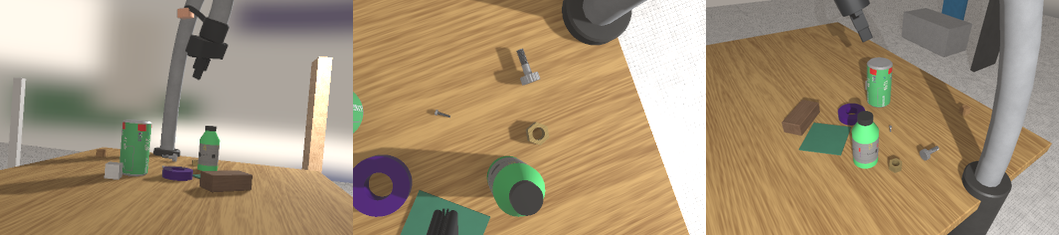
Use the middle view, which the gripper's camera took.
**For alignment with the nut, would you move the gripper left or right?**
right

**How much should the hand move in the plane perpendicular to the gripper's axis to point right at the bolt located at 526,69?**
right by 5.5 centimetres, up by 1.7 centimetres

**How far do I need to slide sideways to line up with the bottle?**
right by 3.9 centimetres

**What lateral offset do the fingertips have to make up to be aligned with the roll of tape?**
left by 13.4 centimetres

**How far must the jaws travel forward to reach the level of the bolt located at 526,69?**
25.9 centimetres

